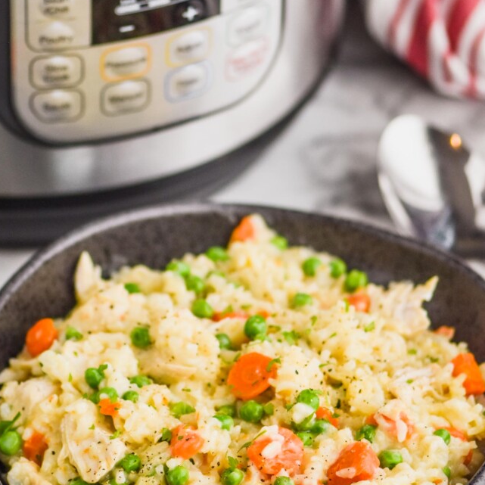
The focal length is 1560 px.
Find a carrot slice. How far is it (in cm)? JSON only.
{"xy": [281, 458], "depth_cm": 59.8}
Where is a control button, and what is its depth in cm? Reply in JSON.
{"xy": [57, 71], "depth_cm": 69.3}
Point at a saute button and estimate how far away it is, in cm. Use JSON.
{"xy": [57, 106], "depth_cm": 70.4}
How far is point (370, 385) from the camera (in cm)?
62.6
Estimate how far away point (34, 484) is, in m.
0.604
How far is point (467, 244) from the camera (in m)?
0.780
